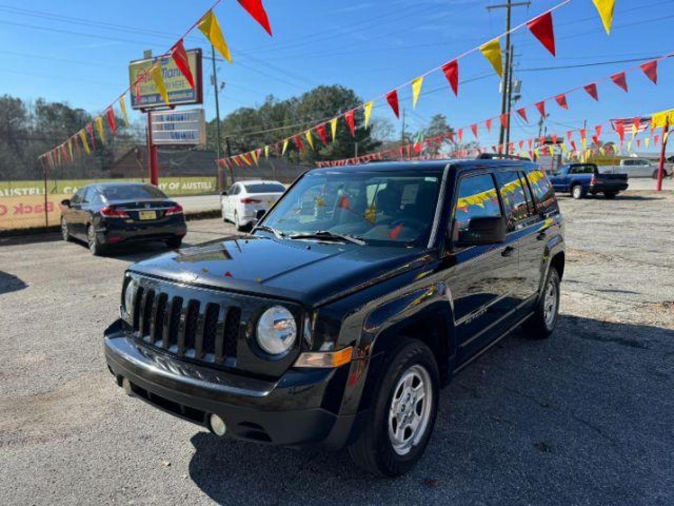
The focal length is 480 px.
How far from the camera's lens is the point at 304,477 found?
274cm

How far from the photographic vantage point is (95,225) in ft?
32.2

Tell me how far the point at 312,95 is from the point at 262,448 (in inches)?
3215

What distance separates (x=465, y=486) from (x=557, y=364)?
2.17 meters

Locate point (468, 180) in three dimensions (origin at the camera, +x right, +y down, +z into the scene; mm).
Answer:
(983, -541, 3623)

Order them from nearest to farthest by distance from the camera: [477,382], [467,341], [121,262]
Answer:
[467,341] < [477,382] < [121,262]

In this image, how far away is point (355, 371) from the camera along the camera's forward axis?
7.59 ft

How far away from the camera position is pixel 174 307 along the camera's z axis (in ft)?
8.61

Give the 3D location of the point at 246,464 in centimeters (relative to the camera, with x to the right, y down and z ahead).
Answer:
(-54, 125, 287)

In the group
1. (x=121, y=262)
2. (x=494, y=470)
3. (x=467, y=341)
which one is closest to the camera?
(x=494, y=470)

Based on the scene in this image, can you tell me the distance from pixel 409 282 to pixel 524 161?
9.29ft

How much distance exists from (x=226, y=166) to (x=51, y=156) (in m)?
15.8

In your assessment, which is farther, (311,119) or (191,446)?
(311,119)

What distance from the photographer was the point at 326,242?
10.7 feet

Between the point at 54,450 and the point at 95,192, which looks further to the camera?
the point at 95,192

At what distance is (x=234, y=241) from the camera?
359 centimetres

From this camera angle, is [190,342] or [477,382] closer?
[190,342]

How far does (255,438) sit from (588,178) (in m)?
25.6

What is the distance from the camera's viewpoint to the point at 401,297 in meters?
2.63

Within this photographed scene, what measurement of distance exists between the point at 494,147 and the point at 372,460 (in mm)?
32698

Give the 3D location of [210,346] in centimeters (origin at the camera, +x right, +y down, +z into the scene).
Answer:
(-64, 48, 246)

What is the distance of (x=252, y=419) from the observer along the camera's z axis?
2236mm

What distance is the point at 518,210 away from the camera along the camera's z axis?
14.2ft
